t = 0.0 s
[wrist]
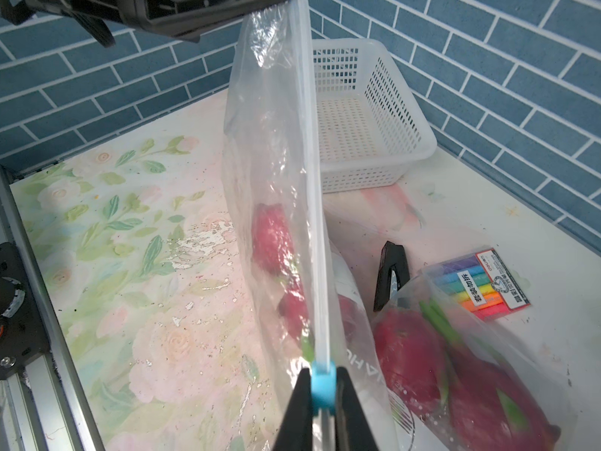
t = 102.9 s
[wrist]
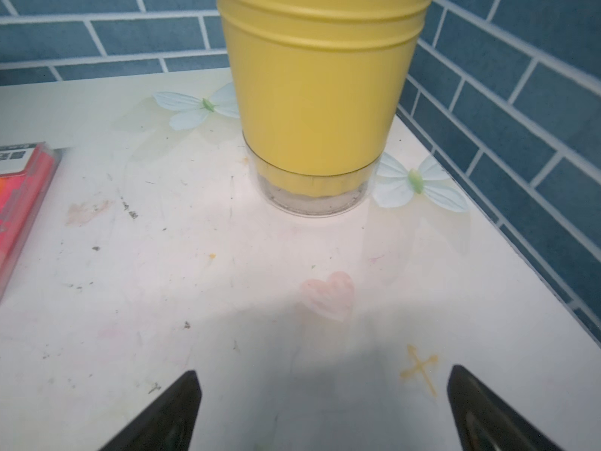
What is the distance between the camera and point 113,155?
25.5 cm

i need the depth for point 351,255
18.7 cm

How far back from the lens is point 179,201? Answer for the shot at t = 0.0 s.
47.9 cm

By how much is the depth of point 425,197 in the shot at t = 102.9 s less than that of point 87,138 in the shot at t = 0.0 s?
36.3 cm

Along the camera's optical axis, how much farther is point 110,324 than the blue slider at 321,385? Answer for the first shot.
29.3 cm

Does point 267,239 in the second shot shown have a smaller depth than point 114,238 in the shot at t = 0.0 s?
yes

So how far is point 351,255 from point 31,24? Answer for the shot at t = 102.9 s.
43.0 cm

